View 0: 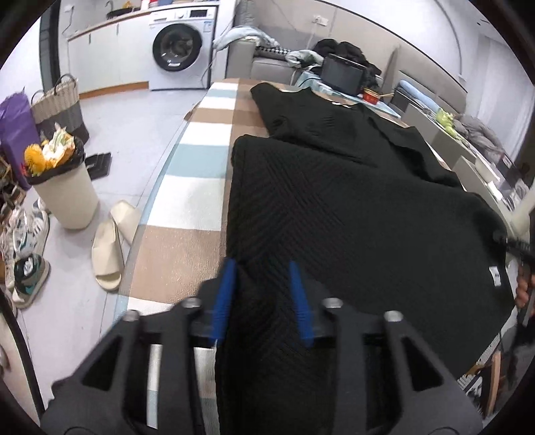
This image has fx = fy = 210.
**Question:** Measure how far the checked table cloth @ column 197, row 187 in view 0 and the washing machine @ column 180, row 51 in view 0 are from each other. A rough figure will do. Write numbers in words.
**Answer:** two thousand two hundred seventy-one millimetres

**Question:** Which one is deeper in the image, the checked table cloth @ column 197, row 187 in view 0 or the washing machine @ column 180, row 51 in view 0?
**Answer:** the washing machine

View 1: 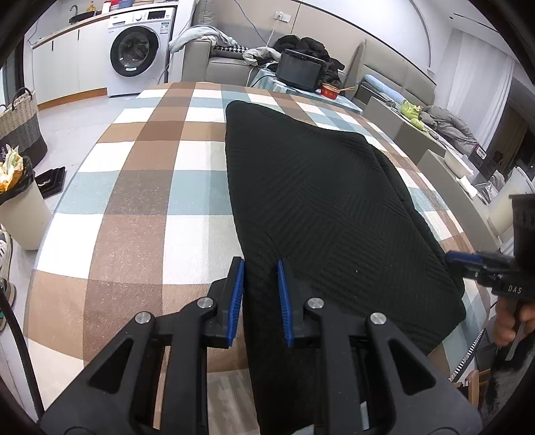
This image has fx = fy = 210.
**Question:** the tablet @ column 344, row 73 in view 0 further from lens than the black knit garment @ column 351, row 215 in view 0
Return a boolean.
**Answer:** true

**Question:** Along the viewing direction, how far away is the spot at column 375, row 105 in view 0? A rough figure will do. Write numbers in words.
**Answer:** one thousand one hundred forty-four millimetres

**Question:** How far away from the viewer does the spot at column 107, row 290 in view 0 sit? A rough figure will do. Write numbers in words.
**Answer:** five hundred forty-six millimetres

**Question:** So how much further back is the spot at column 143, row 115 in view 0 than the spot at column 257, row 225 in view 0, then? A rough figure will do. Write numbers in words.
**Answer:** one thousand two hundred sixty-two millimetres

